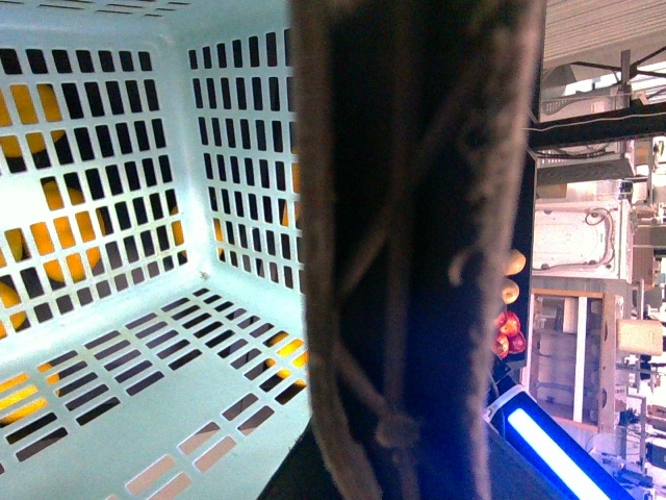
- At what distance from the camera does point (234, 246) appear? Measure in mm. Reply in plain English.
- Depth: 344 millimetres.
- For this image, determine the depth of point (86, 442). Measure in mm. Reply in plain English.
- Close to 239 millimetres.
- Find the depth of point (25, 186). Measure in mm. Reply in plain English.
- Somewhere near 253 millimetres.
- Guess how far point (259, 219) is from the lens. Measure in mm. Reply in plain English.
- Close to 312 millimetres.
